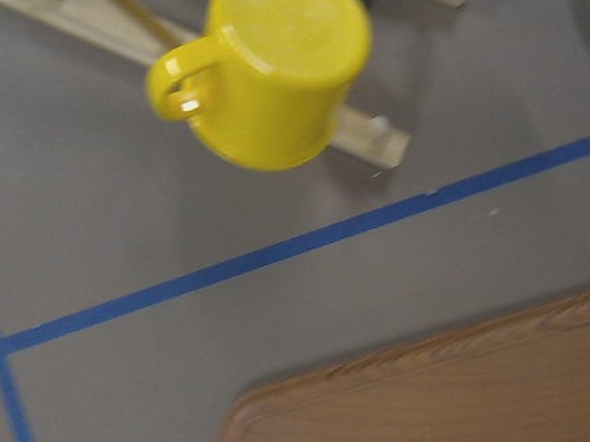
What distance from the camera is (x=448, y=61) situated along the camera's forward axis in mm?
350

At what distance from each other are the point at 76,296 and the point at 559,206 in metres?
0.28

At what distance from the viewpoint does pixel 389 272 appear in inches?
13.75

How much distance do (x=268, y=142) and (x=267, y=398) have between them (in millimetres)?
145

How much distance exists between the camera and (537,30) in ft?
1.13

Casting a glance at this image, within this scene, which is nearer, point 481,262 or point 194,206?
point 481,262

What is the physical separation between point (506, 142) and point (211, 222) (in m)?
0.17

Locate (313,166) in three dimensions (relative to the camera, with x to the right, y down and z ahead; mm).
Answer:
(10, -31, 358)

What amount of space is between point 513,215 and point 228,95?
17.7 centimetres

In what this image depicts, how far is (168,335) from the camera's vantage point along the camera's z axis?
0.36 meters

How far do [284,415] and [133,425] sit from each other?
3.55 inches

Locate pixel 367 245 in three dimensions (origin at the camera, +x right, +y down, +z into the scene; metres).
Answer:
(0.041, 0.014, 0.352)

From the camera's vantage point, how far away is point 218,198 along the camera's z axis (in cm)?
36.5

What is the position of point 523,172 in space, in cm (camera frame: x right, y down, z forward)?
(12.7, -2.7, 34.1)

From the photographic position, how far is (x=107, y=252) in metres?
0.37

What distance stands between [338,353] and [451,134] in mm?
138

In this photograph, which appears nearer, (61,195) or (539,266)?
(539,266)

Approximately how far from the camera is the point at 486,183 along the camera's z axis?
34.4 centimetres

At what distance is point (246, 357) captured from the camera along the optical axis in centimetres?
35.8

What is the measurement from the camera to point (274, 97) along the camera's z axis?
24.9 centimetres

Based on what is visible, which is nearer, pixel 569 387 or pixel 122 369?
pixel 569 387
